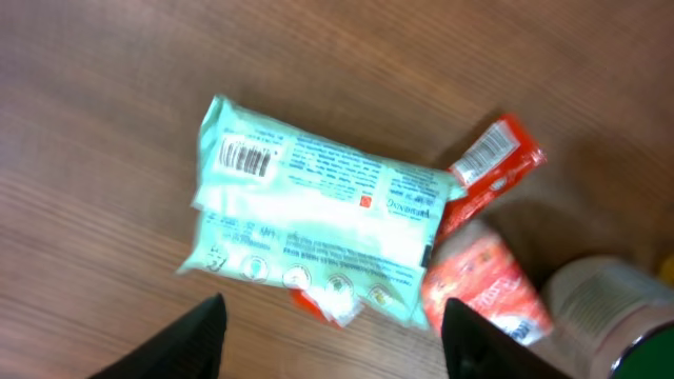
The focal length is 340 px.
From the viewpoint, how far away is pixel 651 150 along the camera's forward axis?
18.4 cm

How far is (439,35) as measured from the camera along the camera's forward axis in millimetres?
165

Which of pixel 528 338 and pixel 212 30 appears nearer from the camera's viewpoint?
pixel 212 30

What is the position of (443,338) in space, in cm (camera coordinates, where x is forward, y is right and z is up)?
(9.3, 3.0, -4.1)

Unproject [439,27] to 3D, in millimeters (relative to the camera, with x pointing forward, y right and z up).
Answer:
(164, 51, 78)

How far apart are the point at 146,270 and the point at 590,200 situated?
0.841 feet

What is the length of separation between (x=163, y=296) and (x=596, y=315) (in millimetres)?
234

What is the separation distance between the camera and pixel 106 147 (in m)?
0.175

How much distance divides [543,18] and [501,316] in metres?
0.153

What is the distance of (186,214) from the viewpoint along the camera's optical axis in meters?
0.187

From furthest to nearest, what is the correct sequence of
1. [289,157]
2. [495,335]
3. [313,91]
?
[313,91] → [289,157] → [495,335]

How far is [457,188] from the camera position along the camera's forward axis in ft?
0.569

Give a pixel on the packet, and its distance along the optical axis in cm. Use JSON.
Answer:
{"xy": [315, 211], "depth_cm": 15.2}

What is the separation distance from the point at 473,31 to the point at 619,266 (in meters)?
0.153

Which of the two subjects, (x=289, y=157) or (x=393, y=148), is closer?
(x=289, y=157)

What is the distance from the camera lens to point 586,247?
0.656 ft

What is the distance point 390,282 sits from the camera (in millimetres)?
159

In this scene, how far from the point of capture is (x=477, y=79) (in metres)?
0.171
